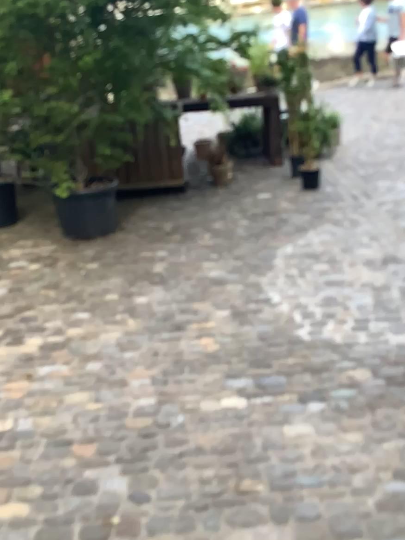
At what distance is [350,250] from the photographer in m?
4.71

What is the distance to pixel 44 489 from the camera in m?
2.55

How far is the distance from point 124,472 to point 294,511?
2.05 ft

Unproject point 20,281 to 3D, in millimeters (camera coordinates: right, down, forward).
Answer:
(-1145, 70, 4644)

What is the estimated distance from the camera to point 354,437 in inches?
107

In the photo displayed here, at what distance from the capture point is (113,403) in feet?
10.1

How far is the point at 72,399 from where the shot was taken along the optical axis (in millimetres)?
3138

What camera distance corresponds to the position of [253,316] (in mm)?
3857

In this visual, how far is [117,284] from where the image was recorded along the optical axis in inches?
176

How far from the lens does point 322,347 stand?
3.44 metres

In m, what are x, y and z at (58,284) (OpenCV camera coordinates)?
(-0.88, 0.09, 4.54)

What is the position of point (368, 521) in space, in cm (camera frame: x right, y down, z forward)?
(51, 77, 228)

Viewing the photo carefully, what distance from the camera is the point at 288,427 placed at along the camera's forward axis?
2.81 meters
